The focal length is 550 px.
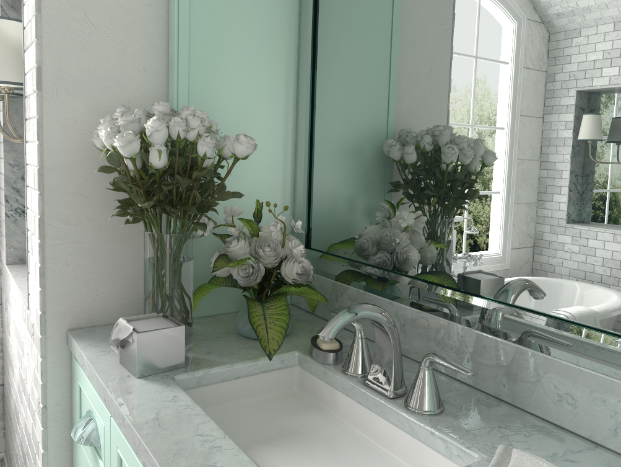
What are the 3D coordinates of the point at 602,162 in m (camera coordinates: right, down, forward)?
(0.54, -0.13, 1.00)

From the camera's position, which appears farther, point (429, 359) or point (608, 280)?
point (429, 359)

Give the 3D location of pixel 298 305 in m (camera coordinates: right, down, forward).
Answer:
(-0.04, 0.24, 1.88)

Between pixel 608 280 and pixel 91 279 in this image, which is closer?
pixel 608 280

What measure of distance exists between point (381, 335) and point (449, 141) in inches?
19.0

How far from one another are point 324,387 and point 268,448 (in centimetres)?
23

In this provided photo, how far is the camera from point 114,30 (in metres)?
1.53

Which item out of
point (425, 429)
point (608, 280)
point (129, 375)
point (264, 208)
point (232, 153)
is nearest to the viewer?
point (608, 280)

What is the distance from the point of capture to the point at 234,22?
5.46 feet

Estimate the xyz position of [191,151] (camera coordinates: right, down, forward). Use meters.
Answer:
(-0.30, -0.20, 1.36)

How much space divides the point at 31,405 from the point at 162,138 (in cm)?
104

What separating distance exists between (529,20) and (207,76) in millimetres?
927

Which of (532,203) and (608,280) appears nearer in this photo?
(608,280)

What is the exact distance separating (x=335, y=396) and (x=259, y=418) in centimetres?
19

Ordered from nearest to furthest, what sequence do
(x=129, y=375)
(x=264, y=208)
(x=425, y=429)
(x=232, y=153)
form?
(x=425, y=429), (x=129, y=375), (x=232, y=153), (x=264, y=208)

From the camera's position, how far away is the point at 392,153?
147 centimetres

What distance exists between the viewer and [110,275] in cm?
162

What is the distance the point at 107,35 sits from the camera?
4.99 feet

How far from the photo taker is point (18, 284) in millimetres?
1976

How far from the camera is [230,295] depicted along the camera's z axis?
1.79 m

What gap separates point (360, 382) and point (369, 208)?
0.50 m

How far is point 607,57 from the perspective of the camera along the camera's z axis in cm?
98

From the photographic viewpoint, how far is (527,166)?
1133mm
